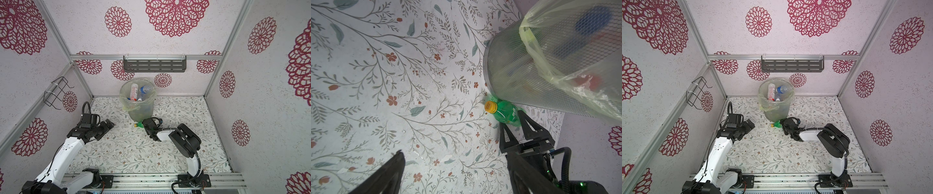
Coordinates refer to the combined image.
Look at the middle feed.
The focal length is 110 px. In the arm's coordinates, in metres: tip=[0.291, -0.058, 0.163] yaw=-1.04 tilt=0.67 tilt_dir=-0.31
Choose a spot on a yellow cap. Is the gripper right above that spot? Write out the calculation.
Yellow cap: at (491, 107)
Going straight down, the gripper lands at: (420, 118)
Error right in the image ~ 0.166 m
Error up in the image ~ 0.015 m
Image right, in the arm's axes = (cos(yaw), sin(yaw)) = (cos(-1.04), sin(-1.04)) = (0.506, -0.862)
Image up, in the arm's axes = (-sin(yaw), cos(yaw)) = (0.862, 0.506)
Move = error right * image right + error up * image up = 0.166 * (0.506, -0.862) + 0.015 * (0.862, 0.506) = (0.097, -0.136) m
Goal = tip + move = (0.291, -0.058) + (0.097, -0.136) = (0.388, -0.194) m
Length of the move = sqrt(0.097**2 + (-0.136)**2) = 0.167 m
Lined up (within 0.02 m)? 0.167 >= 0.02, so no
